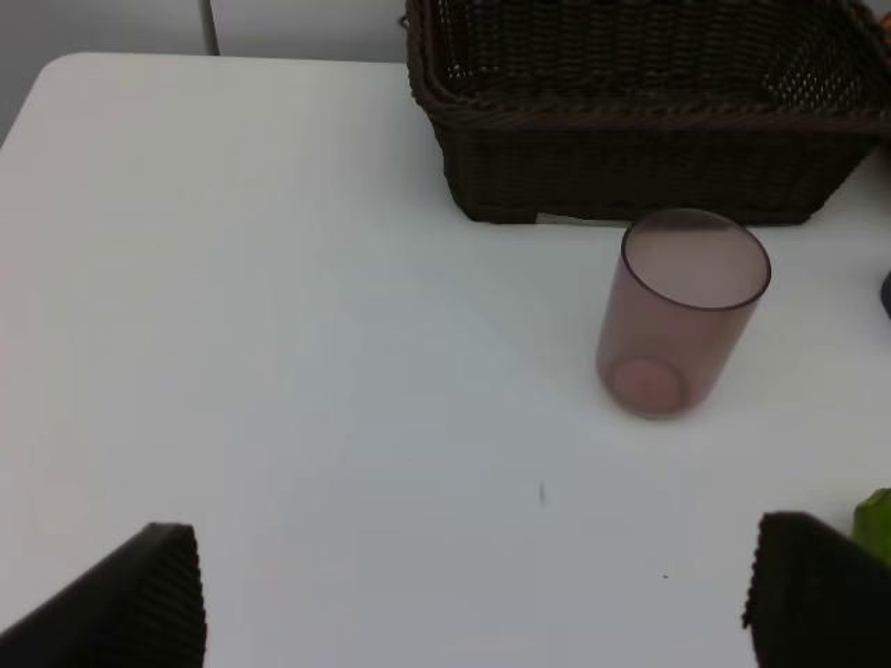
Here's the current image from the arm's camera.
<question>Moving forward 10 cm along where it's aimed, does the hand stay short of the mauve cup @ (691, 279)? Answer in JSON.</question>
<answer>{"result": true}</answer>
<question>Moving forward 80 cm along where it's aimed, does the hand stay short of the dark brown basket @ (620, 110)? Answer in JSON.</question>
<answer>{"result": false}</answer>
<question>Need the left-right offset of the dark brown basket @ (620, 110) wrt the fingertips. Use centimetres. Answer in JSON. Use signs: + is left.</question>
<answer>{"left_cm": -8.9}</answer>
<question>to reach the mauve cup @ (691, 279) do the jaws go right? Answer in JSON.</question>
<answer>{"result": true}</answer>
